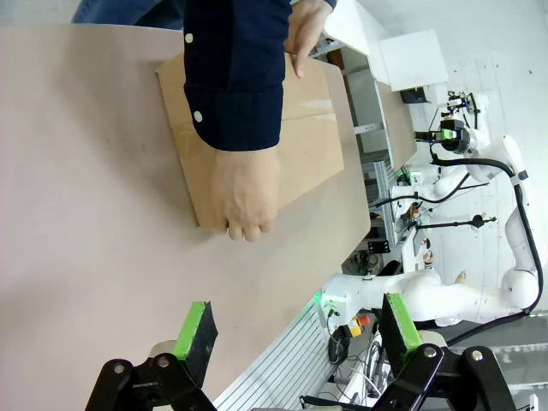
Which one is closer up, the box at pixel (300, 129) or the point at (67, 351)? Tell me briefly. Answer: The point at (67, 351), I think.
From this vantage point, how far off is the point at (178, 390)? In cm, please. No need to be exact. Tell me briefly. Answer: Roughly 9 cm from the viewpoint.
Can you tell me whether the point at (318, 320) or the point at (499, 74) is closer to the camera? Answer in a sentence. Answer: The point at (318, 320) is closest.
